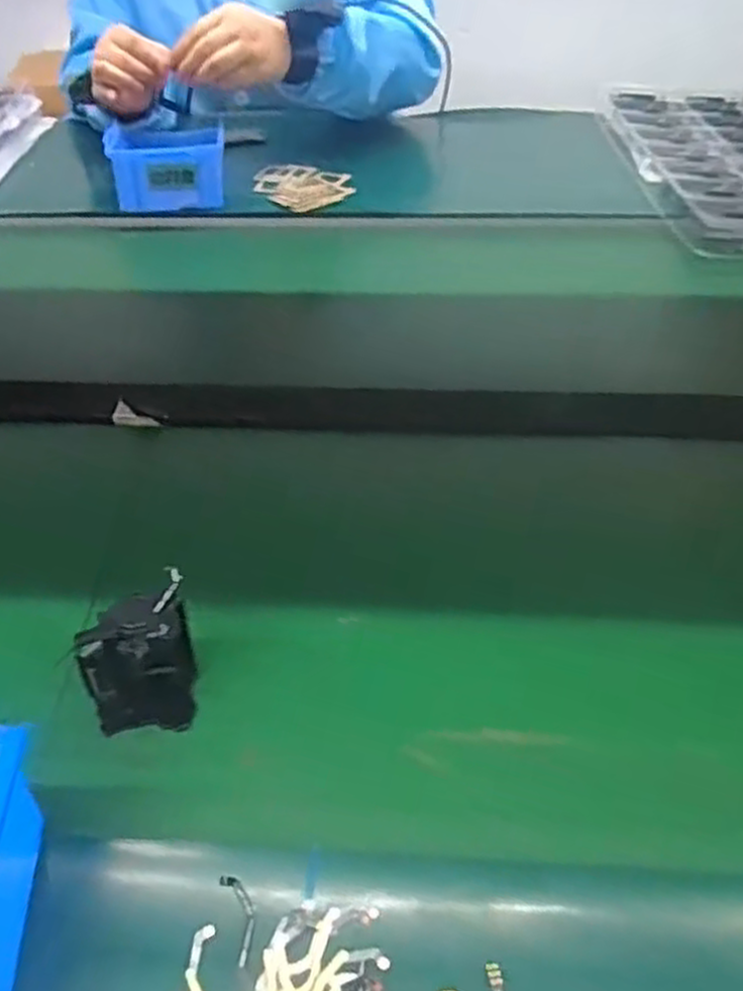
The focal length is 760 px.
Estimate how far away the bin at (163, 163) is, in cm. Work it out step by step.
Opposite edges: (104, 152), (223, 152)
Actual size ~ 13.0 cm
Apparent size = 223 - 104 = 119 px
Depth = focal length * actual size / apparent size = 760 * 13.0 / 119 = 83.0 cm
